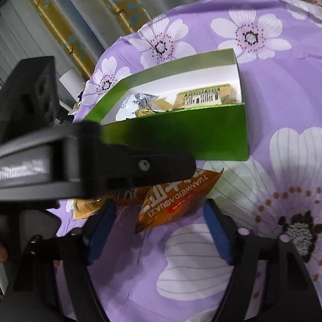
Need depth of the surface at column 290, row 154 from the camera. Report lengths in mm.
117 mm.

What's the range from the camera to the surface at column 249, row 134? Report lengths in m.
0.159 m from the camera.

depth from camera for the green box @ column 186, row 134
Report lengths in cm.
I'd estimate 14.3 cm.

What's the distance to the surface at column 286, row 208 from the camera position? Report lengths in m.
I'd say 0.093 m.

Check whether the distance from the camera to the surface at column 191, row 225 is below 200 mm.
yes

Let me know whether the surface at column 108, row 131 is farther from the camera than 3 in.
yes

